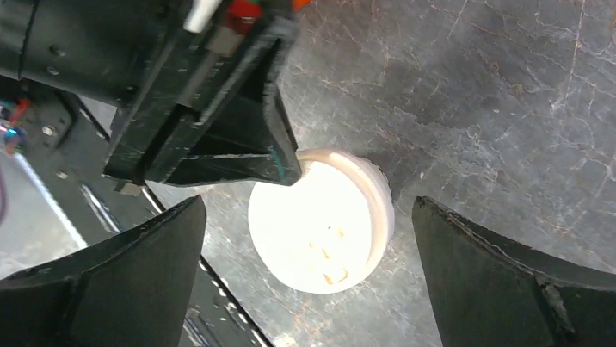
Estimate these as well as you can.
> Along the direction of approach, how far does the white sip lid lie ahead of the tips? In mm, please.
28 mm
> How far sideways must you move the gripper to be aligned with the white sip lid? In mm, please.
Right: 6 mm
